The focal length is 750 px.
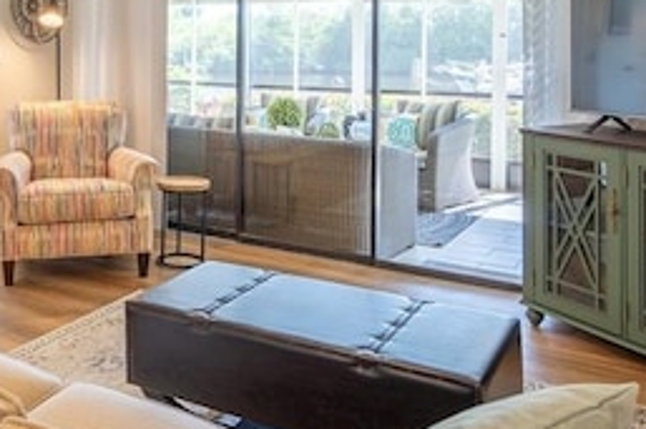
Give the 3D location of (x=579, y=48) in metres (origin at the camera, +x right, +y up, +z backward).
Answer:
(1.15, 0.79, -3.73)

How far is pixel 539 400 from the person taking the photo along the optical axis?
1089mm

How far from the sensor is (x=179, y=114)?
5.08 meters

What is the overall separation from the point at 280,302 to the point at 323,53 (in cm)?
246

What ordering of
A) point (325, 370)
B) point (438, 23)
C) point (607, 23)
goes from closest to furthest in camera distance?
1. point (325, 370)
2. point (607, 23)
3. point (438, 23)

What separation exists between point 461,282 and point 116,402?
2.92 metres

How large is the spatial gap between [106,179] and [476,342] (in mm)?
2603

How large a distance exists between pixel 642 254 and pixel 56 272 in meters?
2.82

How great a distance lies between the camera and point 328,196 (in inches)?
186

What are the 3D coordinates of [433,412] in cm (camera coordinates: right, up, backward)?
(25, -48, -209)

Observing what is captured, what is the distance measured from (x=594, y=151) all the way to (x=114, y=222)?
2341 mm

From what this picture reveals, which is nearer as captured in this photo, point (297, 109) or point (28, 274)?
point (28, 274)

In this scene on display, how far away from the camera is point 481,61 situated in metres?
4.58

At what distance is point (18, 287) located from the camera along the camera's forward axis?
381 cm

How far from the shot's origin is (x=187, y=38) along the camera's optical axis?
196 inches

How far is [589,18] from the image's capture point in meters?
3.63

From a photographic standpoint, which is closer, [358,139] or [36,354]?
[36,354]

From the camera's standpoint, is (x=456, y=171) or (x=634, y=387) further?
(x=456, y=171)

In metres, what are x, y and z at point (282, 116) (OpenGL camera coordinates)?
(-0.27, 0.63, -4.80)

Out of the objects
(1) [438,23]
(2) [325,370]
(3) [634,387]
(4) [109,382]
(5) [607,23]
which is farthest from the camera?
(1) [438,23]

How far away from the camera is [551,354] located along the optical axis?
354 centimetres

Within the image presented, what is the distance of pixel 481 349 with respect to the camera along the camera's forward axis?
2.28 metres

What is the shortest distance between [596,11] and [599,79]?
30cm
